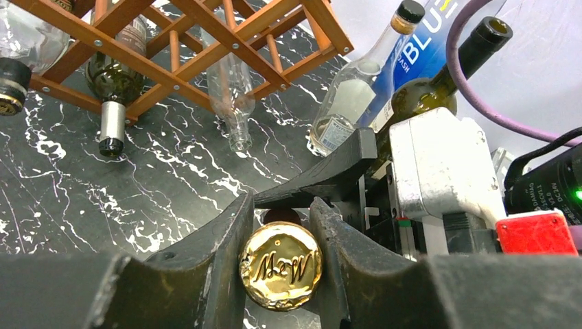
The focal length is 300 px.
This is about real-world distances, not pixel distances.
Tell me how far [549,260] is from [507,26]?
31.1 cm

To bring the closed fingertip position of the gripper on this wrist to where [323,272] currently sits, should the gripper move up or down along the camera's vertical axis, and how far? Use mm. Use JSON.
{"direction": "down", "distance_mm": 18}

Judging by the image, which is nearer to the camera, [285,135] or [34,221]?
[34,221]

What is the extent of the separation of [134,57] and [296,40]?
1.277 ft

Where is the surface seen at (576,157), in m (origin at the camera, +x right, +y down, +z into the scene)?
(0.136, -0.005, 0.138)

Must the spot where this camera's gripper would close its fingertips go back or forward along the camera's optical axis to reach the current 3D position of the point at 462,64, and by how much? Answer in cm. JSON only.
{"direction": "forward", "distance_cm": 13.4}

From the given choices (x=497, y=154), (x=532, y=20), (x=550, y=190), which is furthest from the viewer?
(x=497, y=154)

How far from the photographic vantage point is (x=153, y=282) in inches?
1.77

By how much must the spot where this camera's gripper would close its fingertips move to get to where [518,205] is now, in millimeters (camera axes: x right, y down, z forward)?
(132, 4, 13)

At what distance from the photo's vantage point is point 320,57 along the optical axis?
1.406 ft

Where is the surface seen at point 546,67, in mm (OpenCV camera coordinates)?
(429, -164, 482)

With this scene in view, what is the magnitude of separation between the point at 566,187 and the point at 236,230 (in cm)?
15.5

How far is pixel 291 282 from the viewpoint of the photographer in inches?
3.73

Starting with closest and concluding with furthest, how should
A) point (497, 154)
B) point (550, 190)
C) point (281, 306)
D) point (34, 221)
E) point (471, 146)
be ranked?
point (281, 306) → point (471, 146) → point (550, 190) → point (34, 221) → point (497, 154)

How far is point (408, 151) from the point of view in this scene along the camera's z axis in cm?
12.9

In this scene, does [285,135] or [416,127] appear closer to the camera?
[416,127]

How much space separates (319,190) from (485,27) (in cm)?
20.6

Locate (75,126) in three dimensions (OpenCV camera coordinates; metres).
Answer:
(-0.312, -0.061, 0.435)

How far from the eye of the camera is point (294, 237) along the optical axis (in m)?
0.097

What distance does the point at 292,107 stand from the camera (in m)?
0.549

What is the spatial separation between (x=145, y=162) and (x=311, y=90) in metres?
0.330

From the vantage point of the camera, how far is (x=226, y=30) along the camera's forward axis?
34.7 centimetres

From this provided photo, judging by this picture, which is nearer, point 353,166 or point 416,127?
point 416,127

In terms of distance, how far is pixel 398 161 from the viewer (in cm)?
13.2

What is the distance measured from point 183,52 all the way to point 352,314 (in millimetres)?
590

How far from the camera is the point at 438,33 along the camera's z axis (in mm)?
375

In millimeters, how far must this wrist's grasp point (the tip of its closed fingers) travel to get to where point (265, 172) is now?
320
